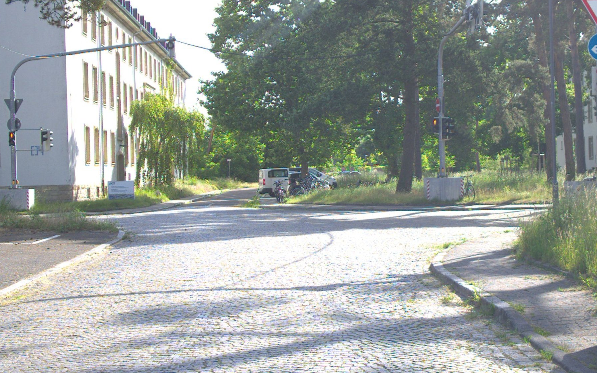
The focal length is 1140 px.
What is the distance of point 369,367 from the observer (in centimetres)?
886

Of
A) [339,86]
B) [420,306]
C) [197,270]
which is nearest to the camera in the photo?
[420,306]

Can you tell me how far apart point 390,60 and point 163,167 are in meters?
31.0

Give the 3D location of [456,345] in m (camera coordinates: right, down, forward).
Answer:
(1.40, 1.39, 10.03)

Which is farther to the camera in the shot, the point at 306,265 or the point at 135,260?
the point at 135,260

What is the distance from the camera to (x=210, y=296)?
14174mm

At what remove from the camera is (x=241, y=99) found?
65828 millimetres

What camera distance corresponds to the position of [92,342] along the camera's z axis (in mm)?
10483

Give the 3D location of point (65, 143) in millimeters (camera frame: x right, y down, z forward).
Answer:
(-11618, -2104, 56732)

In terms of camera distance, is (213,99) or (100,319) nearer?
(100,319)

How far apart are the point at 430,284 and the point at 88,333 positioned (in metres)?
5.95

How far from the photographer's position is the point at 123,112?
71068 mm

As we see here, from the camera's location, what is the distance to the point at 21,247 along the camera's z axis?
23805mm

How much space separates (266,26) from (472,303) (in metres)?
53.5

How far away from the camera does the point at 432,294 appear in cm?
1434

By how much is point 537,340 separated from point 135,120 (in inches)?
2655

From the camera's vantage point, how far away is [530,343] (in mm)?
10320

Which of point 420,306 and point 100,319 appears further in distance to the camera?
point 420,306

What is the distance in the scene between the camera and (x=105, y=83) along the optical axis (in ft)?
214

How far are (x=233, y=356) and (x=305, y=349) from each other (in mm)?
696

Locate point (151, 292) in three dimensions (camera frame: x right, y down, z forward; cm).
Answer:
(-191, 137, 1480)

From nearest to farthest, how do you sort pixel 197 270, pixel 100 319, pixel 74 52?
pixel 100 319 → pixel 197 270 → pixel 74 52

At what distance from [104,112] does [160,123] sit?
11.1m
